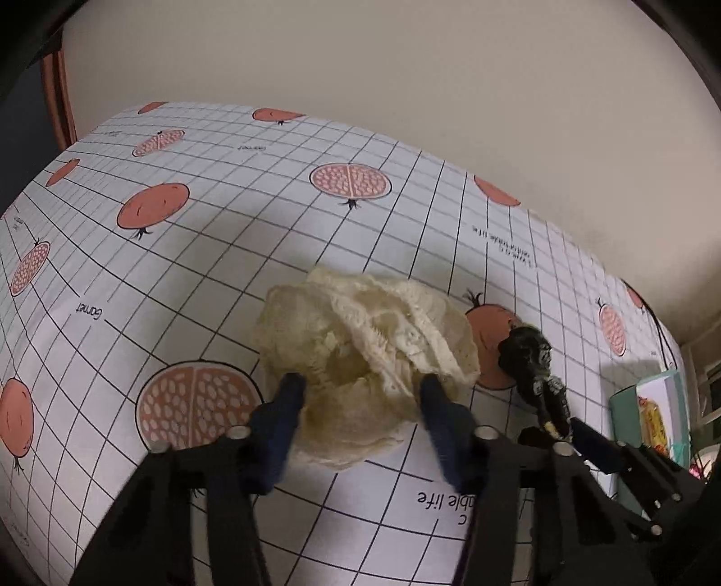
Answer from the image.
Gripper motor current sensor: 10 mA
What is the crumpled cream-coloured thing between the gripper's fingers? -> A bunched-up piece of fabric
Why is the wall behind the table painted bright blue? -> The wall isn't bright blue; it's a plain beige or off-white.
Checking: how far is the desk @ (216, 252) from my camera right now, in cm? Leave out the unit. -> 16.7
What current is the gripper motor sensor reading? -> The gripper motor current sensor reads 10 mA.
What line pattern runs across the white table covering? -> A grid of thin black lines
